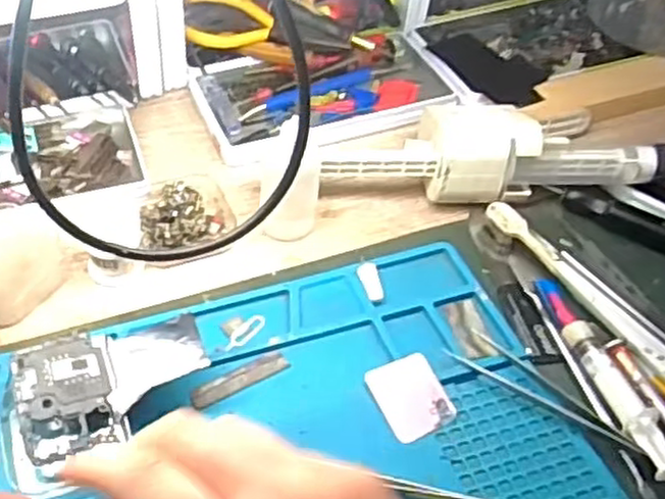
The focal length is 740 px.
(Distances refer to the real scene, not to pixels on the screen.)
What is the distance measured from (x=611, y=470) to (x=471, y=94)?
0.282m

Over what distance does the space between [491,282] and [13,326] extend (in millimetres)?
281

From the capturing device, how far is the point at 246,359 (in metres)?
0.406

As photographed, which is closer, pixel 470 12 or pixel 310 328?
pixel 310 328

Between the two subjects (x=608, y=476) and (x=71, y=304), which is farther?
(x=71, y=304)

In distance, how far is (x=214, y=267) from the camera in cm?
45.1

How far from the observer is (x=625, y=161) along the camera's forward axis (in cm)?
49.5

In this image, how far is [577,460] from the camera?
1.273 ft

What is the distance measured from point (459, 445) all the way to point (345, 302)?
0.331 feet

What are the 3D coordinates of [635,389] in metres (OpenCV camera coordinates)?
(0.148, 0.072, 0.410)

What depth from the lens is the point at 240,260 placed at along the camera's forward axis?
45.7cm

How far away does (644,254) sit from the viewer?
486mm

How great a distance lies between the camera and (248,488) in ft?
0.715

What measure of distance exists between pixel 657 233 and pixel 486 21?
0.248 m

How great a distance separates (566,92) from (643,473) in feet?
0.937

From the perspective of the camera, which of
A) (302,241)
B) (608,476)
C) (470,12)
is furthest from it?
(470,12)

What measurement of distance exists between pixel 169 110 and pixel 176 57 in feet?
0.128

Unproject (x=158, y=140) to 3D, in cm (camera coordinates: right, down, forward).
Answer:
(-12.8, -7.9, 52.5)

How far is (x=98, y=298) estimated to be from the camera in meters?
0.427

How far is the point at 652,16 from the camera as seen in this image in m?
0.595

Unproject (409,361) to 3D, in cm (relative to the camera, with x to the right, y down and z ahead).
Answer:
(3.8, 6.0, 41.0)

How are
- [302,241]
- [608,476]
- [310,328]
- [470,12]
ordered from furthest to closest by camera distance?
1. [470,12]
2. [302,241]
3. [310,328]
4. [608,476]

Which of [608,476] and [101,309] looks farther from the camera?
[101,309]
